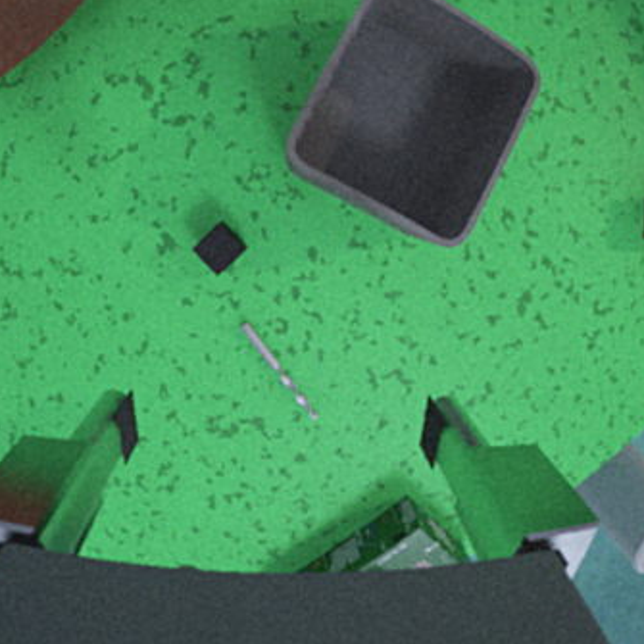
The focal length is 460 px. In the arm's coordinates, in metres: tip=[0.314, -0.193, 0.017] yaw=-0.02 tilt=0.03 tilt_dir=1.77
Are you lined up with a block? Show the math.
Block: at (220, 248)
Spot straight below the gripper: (280, 328)
Error right in the image ≈ -0.031 m
Error up in the image ≈ 0.046 m
Image right, in the arm's axes = (cos(yaw), sin(yaw)) = (cos(-0.02), sin(-0.02)) = (1.000, -0.020)
Image up, in the arm's axes = (-sin(yaw), cos(yaw)) = (0.020, 1.000)
Move = error right × image right + error up × image up = -0.031 × (1.000, -0.020) + 0.046 × (0.020, 1.000) = (-0.030, 0.047) m
Goal = tip + move = (0.314, -0.193) + (-0.030, 0.047) = (0.284, -0.146) m
Distance to move = √((-0.030)² + 0.047²) = 0.056 m
Lined up (within 0.02 m)? 0.056 ≥ 0.02, so no
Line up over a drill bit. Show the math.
Drill bit: at (275, 366)
Spot straight below the gripper: (280, 328)
Error right in the image ≈ -0.003 m
Error up in the image ≈ -0.020 m
Image right, in the arm's axes = (cos(yaw), sin(yaw)) = (cos(-0.02), sin(-0.02)) = (1.000, -0.020)
Image up, in the arm's axes = (-sin(yaw), cos(yaw)) = (0.020, 1.000)
Move = error right × image right + error up × image up = -0.003 × (1.000, -0.020) + (-0.020) × (0.020, 1.000) = (-0.003, -0.020) m
Goal = tip + move = (0.314, -0.193) + (-0.003, -0.020) = (0.311, -0.213) m
Distance to move = √((-0.003)² + (-0.020)²) = 0.02022 m
Lined up already (within 0.02 m)? 0.02022 ≥ 0.02, so no
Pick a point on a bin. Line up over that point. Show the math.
Bin: at (414, 114)
Spot straight below the gripper: (280, 328)
Error right in the image ≈ 0.069 m
Error up in the image ≈ 0.121 m
Image right, in the arm's axes = (cos(yaw), sin(yaw)) = (cos(-0.02), sin(-0.02)) = (1.000, -0.020)
Image up, in the arm's axes = (-sin(yaw), cos(yaw)) = (0.020, 1.000)
Move = error right × image right + error up × image up = 0.069 × (1.000, -0.020) + 0.121 × (0.020, 1.000) = (0.071, 0.120) m
Goal = tip + move = (0.314, -0.193) + (0.071, 0.120) = (0.385, -0.073) m
Distance to move = √(0.071² + 0.120²) = 0.139 m
Lined up already (within 0.02 m)? 0.139 ≥ 0.02, so no
